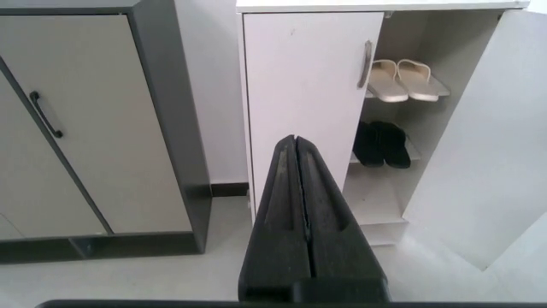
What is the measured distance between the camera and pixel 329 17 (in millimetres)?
474

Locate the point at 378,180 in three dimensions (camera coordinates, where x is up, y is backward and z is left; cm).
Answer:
(-8.0, -100.9, -38.5)

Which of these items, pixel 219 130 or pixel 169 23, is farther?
pixel 219 130

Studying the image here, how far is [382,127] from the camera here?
86.1 cm

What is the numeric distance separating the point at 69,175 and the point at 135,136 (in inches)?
8.94

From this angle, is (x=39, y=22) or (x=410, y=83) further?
(x=410, y=83)

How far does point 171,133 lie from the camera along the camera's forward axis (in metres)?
0.64

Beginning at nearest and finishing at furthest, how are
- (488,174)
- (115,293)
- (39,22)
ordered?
(39,22) → (488,174) → (115,293)

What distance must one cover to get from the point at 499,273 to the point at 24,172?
1406 mm

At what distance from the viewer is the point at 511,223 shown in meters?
0.64

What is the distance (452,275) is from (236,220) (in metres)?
0.75

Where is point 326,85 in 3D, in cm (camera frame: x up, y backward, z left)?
(14.2, -55.6, -10.9)

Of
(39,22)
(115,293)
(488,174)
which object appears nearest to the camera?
(39,22)

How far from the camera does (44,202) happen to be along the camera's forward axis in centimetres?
74.5

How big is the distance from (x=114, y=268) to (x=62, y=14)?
30.59 inches

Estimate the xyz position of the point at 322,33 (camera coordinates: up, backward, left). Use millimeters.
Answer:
(215, -490, -91)

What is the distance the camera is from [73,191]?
0.72 meters

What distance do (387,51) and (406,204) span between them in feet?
1.51

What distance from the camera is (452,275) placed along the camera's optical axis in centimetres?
91.2

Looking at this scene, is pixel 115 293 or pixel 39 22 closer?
pixel 39 22

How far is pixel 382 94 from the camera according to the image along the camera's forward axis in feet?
2.05

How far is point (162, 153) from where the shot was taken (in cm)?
64.5

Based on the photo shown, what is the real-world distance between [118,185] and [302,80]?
1.709ft
